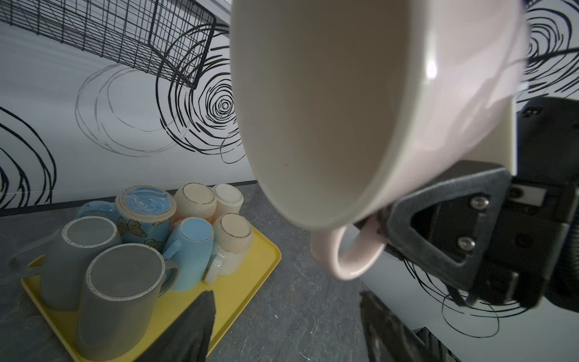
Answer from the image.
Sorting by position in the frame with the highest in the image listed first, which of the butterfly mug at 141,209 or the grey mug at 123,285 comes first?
The butterfly mug
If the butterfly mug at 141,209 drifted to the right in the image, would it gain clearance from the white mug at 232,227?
No
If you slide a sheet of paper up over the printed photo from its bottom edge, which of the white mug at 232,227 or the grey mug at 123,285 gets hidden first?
The grey mug
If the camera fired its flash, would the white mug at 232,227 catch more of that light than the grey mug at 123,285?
No
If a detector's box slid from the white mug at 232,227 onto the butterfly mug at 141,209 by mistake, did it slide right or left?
Left
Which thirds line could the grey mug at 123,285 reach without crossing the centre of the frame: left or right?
Left
